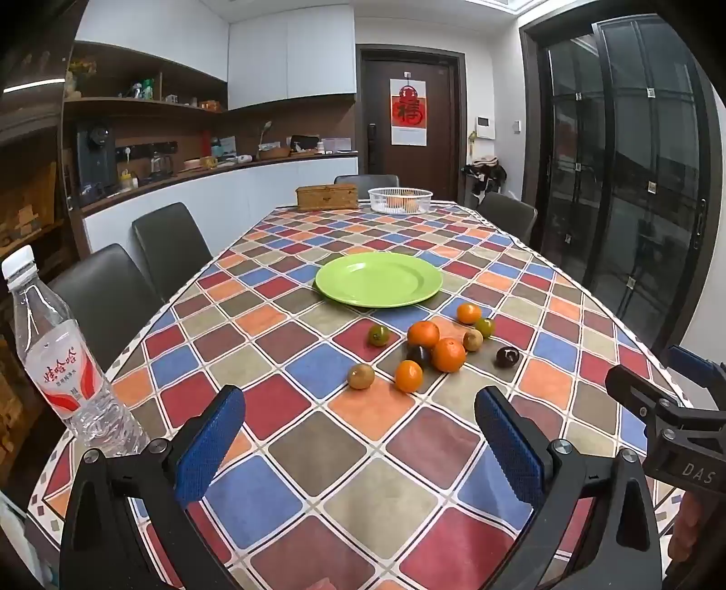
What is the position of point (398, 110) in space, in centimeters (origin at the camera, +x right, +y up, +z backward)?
(34.2, 179.0, -204.0)

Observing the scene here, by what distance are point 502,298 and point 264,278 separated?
45.1cm

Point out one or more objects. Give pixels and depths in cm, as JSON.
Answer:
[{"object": "green plate", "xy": [379, 279], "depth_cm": 50.0}, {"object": "checkered tablecloth", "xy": [363, 490], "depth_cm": 18.8}, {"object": "white basket", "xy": [400, 200], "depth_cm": 95.1}]

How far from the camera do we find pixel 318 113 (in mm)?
1897

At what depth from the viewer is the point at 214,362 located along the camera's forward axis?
32.2 centimetres

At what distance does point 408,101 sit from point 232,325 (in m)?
2.56

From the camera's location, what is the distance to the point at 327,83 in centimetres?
154.5

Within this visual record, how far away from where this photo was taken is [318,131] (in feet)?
6.49

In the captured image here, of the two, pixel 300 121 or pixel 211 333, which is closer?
pixel 211 333

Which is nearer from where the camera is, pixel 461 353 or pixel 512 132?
pixel 461 353

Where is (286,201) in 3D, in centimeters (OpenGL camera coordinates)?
(-58.2, 84.1, -203.1)

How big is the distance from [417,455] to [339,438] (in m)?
0.07

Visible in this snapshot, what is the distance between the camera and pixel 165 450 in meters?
0.06

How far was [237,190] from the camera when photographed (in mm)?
1750

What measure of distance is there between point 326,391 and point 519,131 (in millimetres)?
2293

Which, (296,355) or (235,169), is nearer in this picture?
(296,355)

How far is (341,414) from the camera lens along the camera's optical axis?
0.847ft

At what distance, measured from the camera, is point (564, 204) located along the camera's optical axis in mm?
1425
